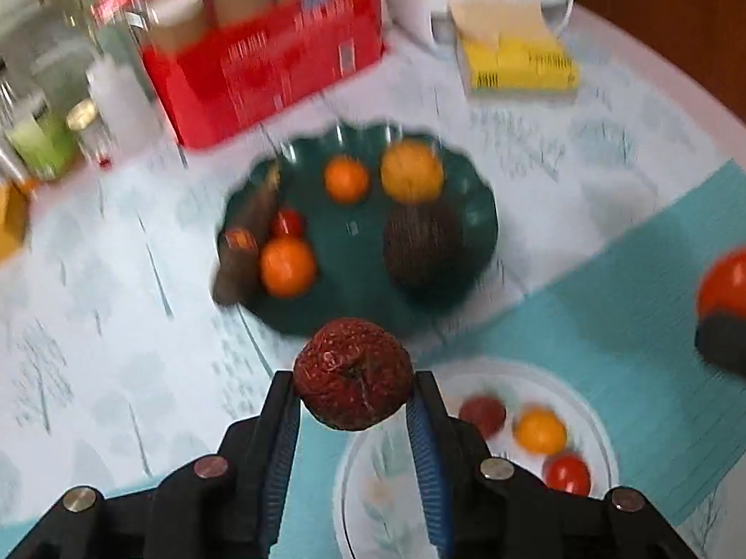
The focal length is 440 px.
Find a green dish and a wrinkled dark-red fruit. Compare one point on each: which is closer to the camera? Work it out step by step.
Green dish: pixel (481, 220), depth ≈ 35.4 cm
Wrinkled dark-red fruit: pixel (354, 382), depth ≈ 10.6 cm
Compare the depths: 10.6 < 35.4
Closer: wrinkled dark-red fruit
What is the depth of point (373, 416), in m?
0.11
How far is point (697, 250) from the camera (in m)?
0.33
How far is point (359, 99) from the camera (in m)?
0.49
